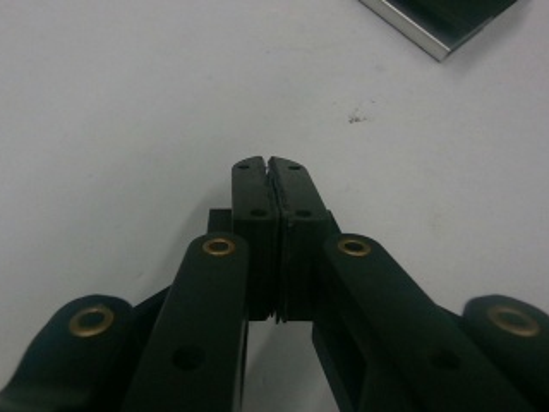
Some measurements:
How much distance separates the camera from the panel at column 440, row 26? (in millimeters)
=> about 146 mm
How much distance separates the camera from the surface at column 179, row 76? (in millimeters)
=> about 130 mm
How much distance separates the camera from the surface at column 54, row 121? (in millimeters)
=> about 117 mm
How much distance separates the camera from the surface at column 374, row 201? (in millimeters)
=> about 119 mm
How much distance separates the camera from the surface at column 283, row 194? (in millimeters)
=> about 85 mm
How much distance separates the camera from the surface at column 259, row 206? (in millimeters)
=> about 81 mm
